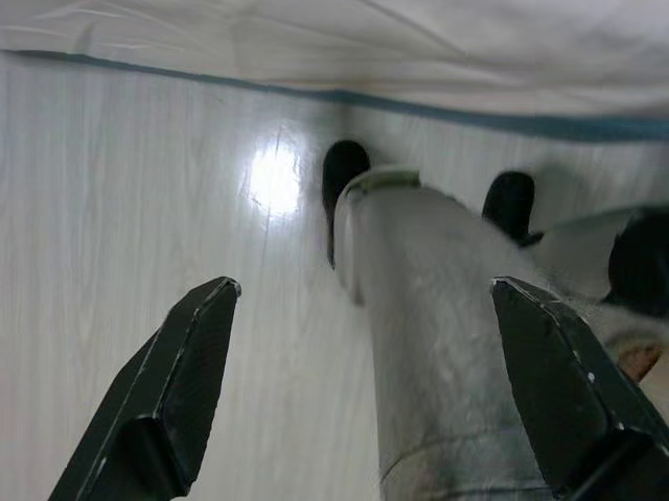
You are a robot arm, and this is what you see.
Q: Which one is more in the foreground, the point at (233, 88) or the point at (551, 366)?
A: The point at (551, 366)
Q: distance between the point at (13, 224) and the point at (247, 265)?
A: 37.9 centimeters
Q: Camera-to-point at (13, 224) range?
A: 68.0 centimeters
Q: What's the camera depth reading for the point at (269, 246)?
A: 69.9 centimeters
